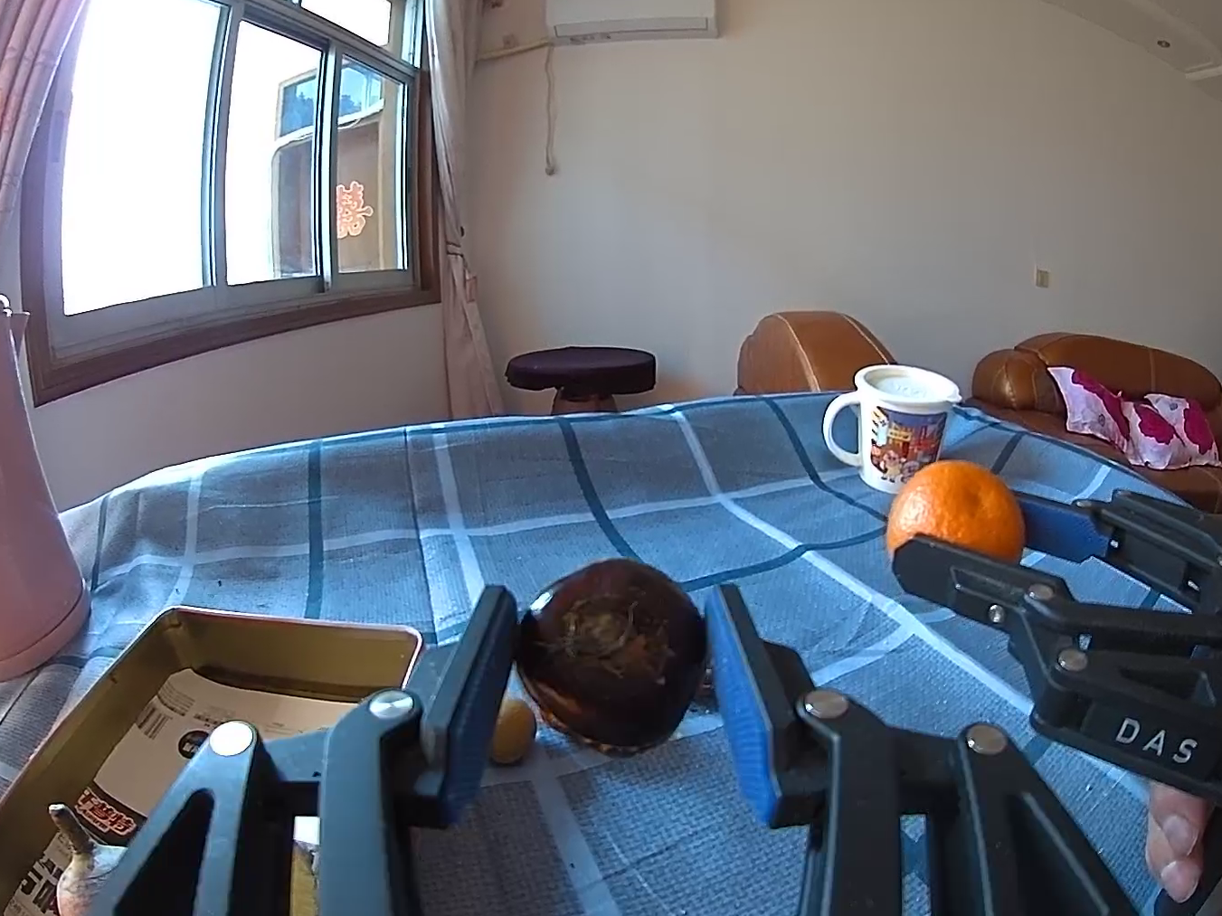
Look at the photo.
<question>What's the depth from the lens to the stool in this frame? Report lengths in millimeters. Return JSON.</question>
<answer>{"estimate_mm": 2077}</answer>
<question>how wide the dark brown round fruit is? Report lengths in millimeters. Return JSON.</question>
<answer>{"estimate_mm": 40}</answer>
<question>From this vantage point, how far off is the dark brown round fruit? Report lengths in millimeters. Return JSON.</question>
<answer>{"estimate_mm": 109}</answer>
